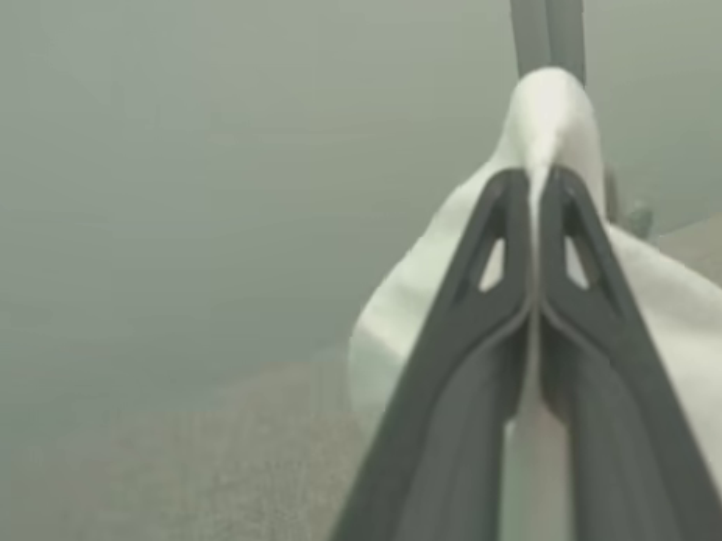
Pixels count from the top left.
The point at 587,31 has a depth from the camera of 23.7 inches.
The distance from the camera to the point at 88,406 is 27.1 inches.
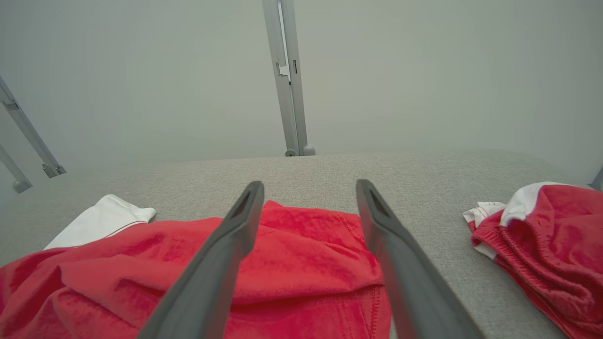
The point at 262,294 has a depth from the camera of 6.7 inches.
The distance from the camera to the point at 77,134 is 32.4 inches.
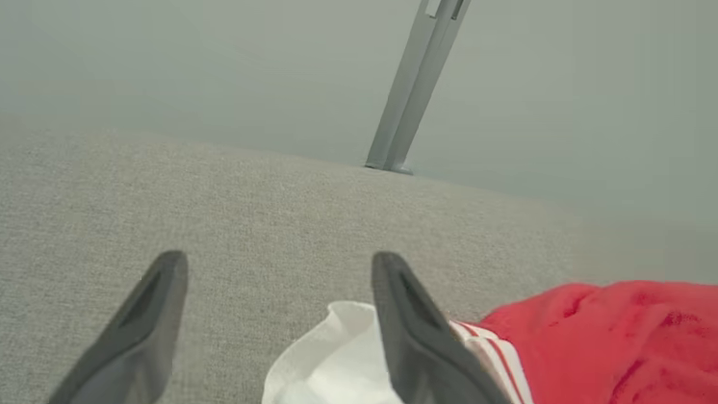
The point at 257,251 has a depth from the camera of 10.7 inches.
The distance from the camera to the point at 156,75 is 24.7 inches.
